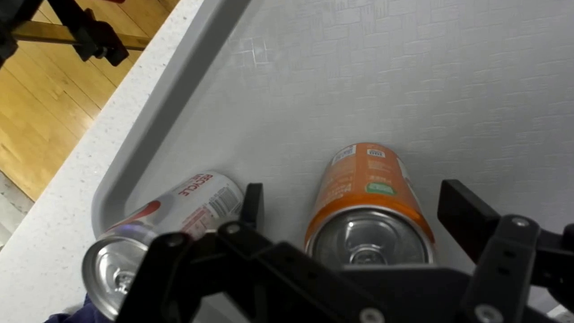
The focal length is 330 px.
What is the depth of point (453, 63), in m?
0.204
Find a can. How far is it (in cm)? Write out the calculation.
Location: (196, 205)
Opposite edges: (87, 293), (228, 178)
Span in pixels = sqrt((228 - 87)^2 + (293 - 178)^2) = 182 px
Physical span: about 11.0 cm
Depth = focal length * physical span / span in pixels = 330 * 11.0 / 182 = 19.9 cm
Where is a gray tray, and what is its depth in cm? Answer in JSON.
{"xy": [433, 77], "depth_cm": 20.8}
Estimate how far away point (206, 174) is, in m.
0.247
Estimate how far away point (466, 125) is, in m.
0.212
